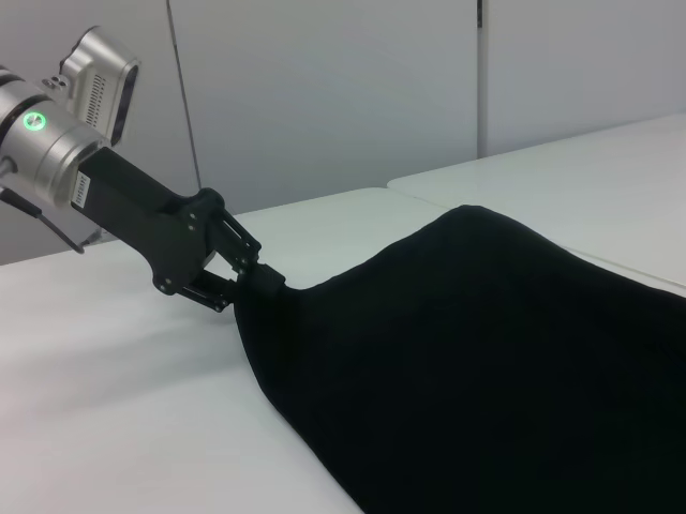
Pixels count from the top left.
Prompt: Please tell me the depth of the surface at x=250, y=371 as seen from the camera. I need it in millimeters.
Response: Around 411 millimeters

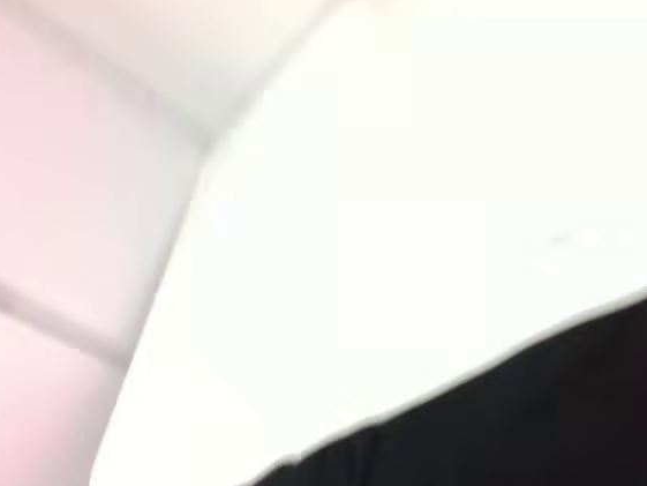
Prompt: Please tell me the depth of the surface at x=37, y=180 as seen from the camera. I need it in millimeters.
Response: Around 1045 millimeters

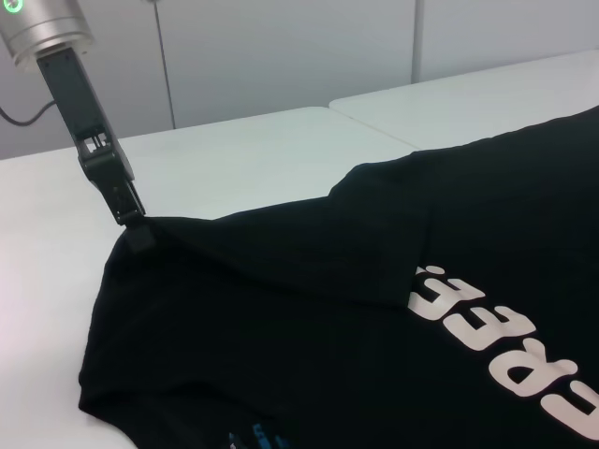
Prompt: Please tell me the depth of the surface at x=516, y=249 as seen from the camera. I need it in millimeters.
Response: Around 446 millimeters

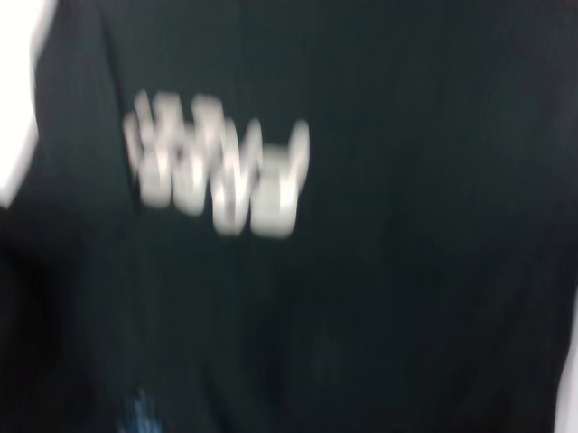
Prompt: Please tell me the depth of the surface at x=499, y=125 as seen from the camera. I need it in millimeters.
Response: Around 244 millimeters

